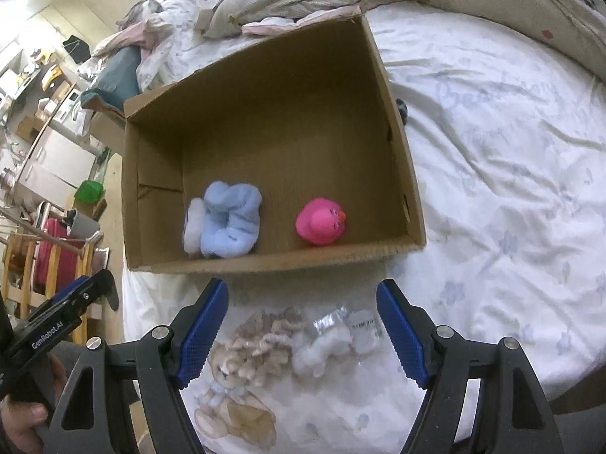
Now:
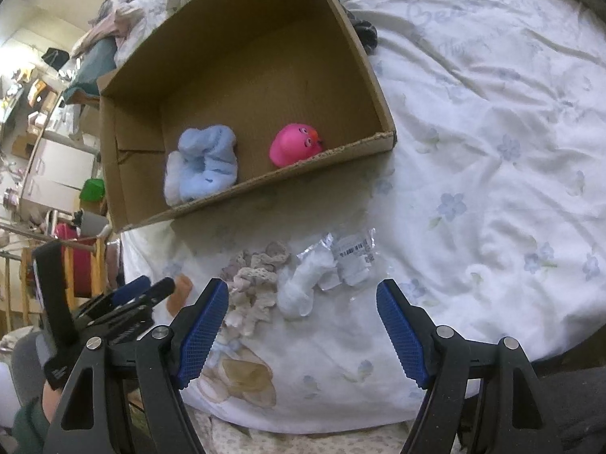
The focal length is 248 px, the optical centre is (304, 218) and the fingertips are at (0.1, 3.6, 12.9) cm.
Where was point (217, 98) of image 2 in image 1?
[245, 151]
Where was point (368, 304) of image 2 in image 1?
[371, 369]
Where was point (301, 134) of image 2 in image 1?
[332, 216]
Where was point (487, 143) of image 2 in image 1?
[491, 239]
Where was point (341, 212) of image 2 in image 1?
[356, 287]
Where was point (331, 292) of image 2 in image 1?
[340, 357]
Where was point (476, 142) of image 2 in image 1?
[481, 238]
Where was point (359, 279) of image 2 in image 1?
[367, 350]
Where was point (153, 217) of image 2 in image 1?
[170, 265]
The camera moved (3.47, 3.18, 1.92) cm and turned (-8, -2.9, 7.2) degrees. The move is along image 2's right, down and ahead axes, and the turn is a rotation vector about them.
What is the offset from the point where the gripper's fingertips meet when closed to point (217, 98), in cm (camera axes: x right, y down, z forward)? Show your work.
Match in image 1: (245, 151)
Lens distortion: too large to triangulate
Depth ≈ 25.8 cm
Right of the camera ≈ -10.4 cm
Down from the camera ≈ -14.4 cm
Offset = (right, down, depth) − fingertips = (-10.4, -14.4, 25.8) − (0.1, 3.6, 12.9) = (-10.5, -18.0, 12.9) cm
Is that point where the fingertips would close? no
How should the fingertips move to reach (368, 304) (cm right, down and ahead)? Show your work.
Match in image 1: (371, 369)
Lens distortion: too large to triangulate
Depth ≈ 17.7 cm
Right of the camera ≈ 4.9 cm
Down from the camera ≈ 6.6 cm
Offset = (right, down, depth) − fingertips = (4.9, 6.6, 17.7) − (0.1, 3.6, 12.9) = (4.8, 3.0, 4.8) cm
Is that point where the fingertips would close? no
